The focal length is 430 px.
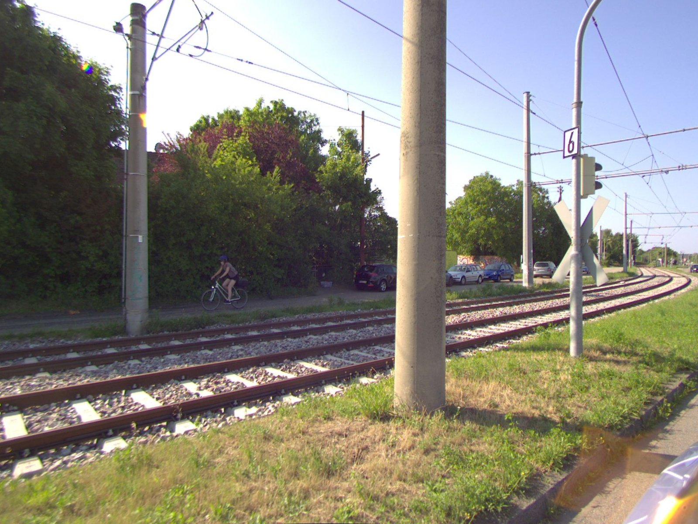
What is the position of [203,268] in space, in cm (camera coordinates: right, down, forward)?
(-597, 26, 1757)

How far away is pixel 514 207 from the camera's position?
59919 mm

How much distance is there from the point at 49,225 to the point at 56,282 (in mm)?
2277

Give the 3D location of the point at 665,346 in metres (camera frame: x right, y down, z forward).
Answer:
(5.11, 1.31, 7.27)

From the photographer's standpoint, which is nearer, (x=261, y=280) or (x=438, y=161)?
(x=438, y=161)

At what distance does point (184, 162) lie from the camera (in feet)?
57.8

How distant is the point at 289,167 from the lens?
77.3 feet

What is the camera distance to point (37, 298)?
1398 cm

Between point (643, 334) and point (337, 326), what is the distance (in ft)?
20.2

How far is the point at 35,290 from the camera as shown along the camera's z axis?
14.6 m

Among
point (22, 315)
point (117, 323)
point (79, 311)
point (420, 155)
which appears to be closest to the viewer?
point (420, 155)

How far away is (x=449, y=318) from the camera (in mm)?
12440

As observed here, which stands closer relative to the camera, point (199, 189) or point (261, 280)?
point (199, 189)

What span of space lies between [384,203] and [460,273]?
7.07 metres

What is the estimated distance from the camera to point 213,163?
1962 cm

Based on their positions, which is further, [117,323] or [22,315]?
[22,315]

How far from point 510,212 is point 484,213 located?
26.5 ft

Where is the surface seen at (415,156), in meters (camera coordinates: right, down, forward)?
(0.60, -0.91, 3.91)

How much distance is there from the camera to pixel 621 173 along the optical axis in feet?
73.0

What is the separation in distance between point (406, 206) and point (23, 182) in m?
16.3

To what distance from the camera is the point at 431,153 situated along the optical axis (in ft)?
12.8

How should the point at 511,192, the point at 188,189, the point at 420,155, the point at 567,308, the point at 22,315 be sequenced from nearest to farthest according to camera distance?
the point at 420,155
the point at 22,315
the point at 567,308
the point at 188,189
the point at 511,192

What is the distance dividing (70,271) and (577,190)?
600 inches
